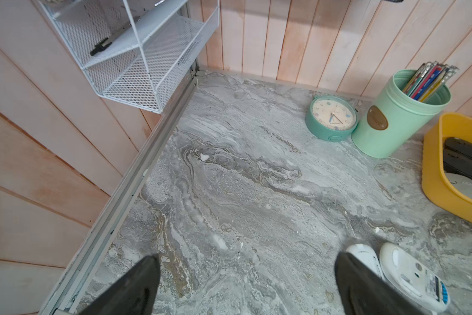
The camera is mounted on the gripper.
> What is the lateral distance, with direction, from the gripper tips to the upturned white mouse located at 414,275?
Right 26.7 cm
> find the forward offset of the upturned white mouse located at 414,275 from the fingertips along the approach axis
12.1 cm
